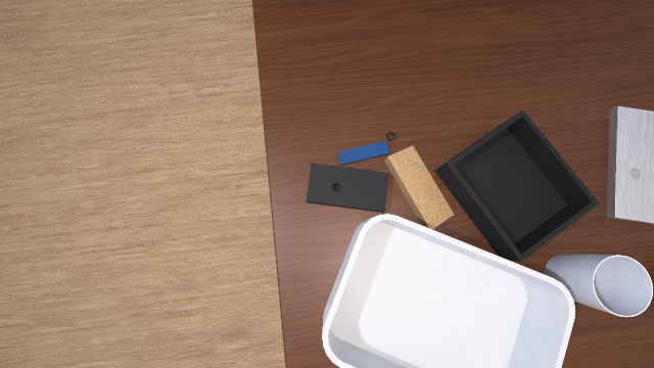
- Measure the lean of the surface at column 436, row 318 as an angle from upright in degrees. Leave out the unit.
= 90
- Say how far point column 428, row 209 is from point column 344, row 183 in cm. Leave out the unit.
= 12
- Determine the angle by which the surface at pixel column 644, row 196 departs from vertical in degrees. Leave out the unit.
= 90
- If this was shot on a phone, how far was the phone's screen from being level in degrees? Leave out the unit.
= 9
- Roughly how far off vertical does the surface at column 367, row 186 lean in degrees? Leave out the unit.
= 90
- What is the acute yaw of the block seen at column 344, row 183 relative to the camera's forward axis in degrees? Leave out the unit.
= 82
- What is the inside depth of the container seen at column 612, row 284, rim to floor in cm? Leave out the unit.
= 9
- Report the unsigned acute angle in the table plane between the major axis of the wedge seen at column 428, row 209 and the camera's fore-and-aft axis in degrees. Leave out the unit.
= 28
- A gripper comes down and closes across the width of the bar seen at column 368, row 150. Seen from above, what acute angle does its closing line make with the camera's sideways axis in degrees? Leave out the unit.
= 77
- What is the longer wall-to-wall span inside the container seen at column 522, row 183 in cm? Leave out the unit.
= 14
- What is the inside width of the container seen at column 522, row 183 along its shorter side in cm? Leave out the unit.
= 12
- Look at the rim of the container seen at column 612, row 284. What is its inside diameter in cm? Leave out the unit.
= 7
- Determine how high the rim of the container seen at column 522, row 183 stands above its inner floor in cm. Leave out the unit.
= 4
